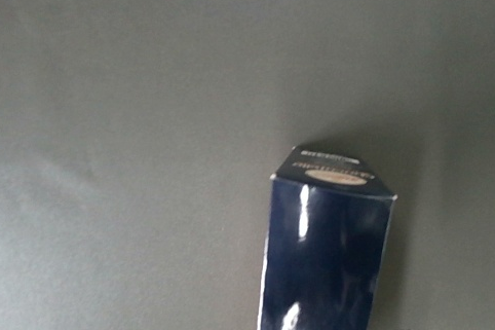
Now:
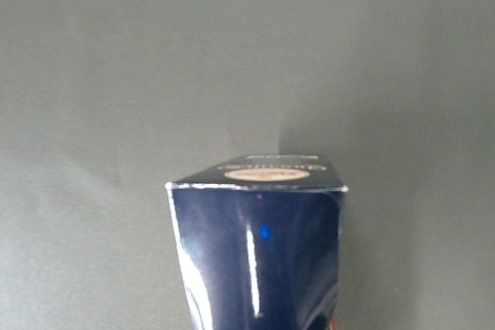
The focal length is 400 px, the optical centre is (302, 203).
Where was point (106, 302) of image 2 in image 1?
[95, 289]
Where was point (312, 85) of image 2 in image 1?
[270, 67]
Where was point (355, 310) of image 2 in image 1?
hidden
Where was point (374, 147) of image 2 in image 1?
[336, 126]
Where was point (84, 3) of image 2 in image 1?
out of view
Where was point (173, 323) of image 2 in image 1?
[159, 304]
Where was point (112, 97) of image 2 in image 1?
[75, 93]
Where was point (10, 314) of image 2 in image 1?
[10, 304]
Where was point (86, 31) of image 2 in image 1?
[41, 27]
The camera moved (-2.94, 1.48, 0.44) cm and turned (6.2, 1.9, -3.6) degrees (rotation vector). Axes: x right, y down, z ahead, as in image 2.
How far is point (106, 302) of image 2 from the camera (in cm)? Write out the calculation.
Match in image 1: (95, 289)
Lens distortion: small
Corrected for the turn = (95, 289) rotated by (-6.2, -1.9, 3.6) degrees = (65, 323)
Shift in x = 65 - 106 = -41 px
Pixels from centre = 65 - 302 = -237 px
Depth = (focal length * move right - pixels from centre * move ahead) / shift = (400 * (-2.94) - (-237) * 0.44) / (-41) = (-1176 - (-104.28)) / (-41) = -1071.72 / (-41) = 26.1 cm
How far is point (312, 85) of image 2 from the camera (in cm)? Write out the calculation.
Match in image 1: (270, 67)
Lens distortion: small
Corrected for the turn = (270, 67) rotated by (-6.2, -1.9, 3.6) degrees = (265, 111)
Shift in x = 265 - 312 = -47 px
Pixels from centre = 265 - 302 = -37 px
Depth = (focal length * move right - pixels from centre * move ahead) / shift = (400 * (-2.94) - (-37) * 0.44) / (-47) = (-1176 - (-16.28)) / (-47) = -1159.72 / (-47) = 24.7 cm
